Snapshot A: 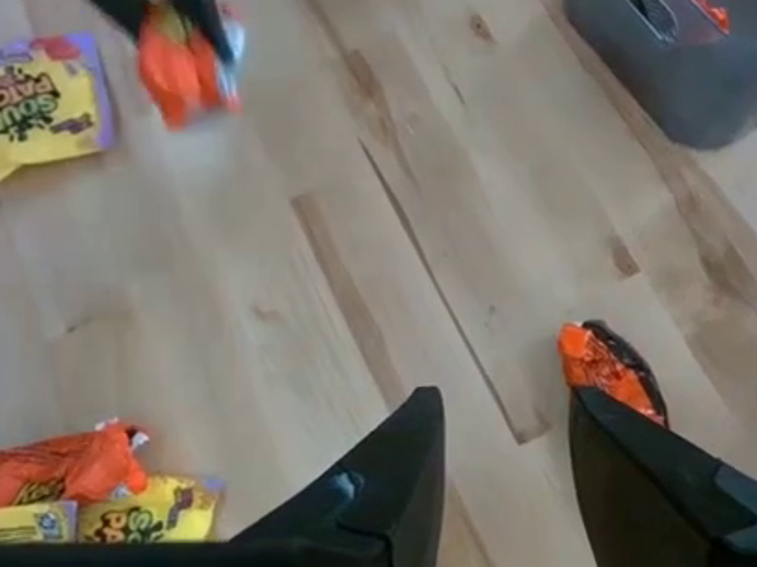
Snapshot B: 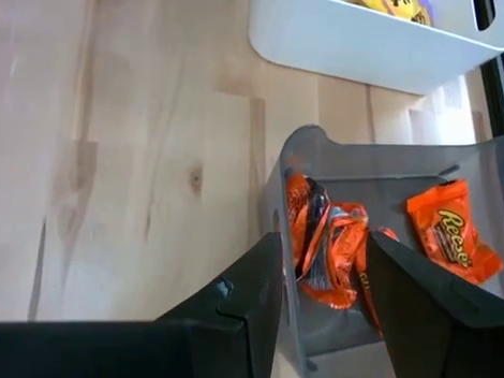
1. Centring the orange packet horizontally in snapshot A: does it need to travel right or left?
left
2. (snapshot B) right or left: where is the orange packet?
right
